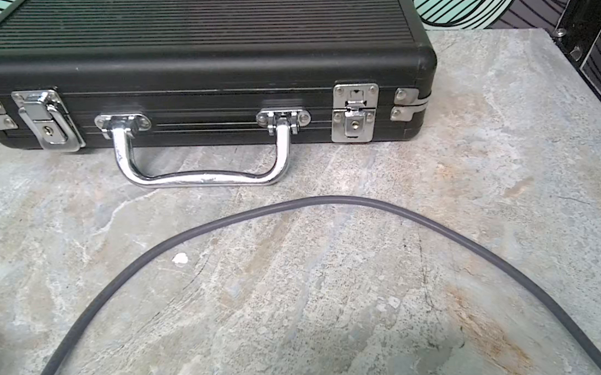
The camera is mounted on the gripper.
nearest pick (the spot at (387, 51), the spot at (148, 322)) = spot at (148, 322)
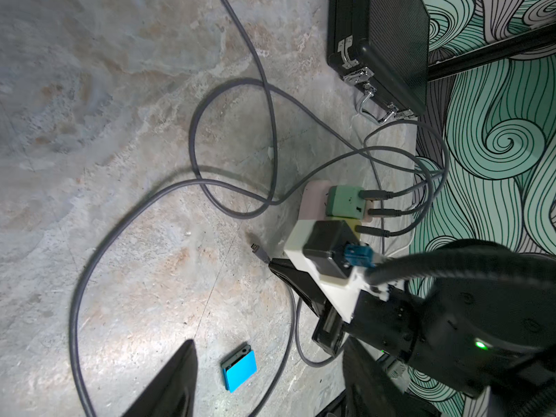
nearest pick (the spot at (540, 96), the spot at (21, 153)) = spot at (21, 153)
